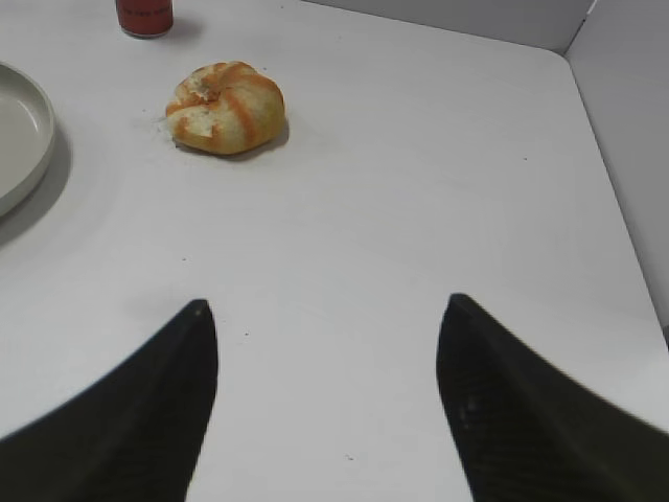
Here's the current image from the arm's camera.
The lateral shift required before the jaws line up with the plate @ 26,112 is 25.3 cm left.
Moving straight along its axis, the tool tip reaches the level of the plate @ 26,112 after 35.0 cm.
